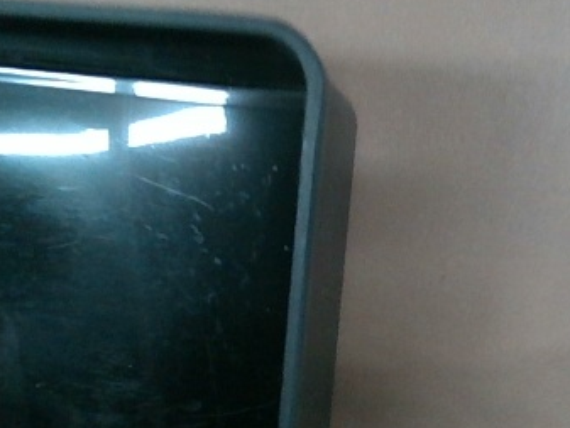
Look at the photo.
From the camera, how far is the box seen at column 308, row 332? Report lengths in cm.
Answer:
17.7 cm.
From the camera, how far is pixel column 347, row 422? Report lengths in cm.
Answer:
25.2 cm.
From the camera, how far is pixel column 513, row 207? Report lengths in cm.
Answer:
22.6 cm.
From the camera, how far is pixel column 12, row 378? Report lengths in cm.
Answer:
28.1 cm.
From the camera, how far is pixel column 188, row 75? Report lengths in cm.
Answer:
23.5 cm.
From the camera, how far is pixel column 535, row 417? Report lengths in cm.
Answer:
23.2 cm.
